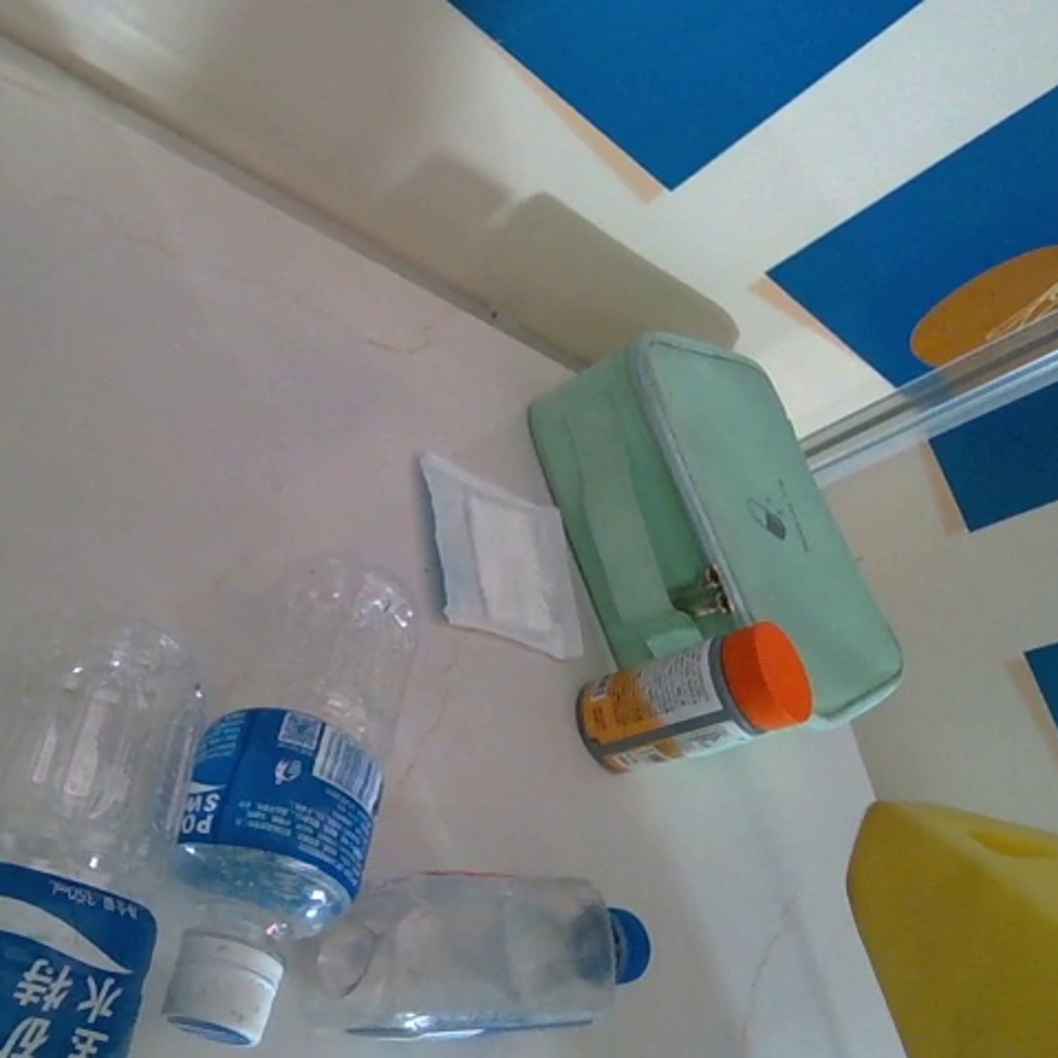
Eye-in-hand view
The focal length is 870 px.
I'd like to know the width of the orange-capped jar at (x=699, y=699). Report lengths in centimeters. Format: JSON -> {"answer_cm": 5.1}
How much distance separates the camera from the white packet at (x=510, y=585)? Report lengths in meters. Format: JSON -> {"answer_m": 0.472}
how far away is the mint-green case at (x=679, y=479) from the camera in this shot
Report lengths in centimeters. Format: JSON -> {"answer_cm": 48.3}
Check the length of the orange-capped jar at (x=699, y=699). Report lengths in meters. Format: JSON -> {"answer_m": 0.118}
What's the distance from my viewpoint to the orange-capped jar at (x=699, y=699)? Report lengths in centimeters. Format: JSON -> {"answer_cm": 42.2}
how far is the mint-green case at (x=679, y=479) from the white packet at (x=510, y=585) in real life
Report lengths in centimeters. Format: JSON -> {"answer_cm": 11.3}
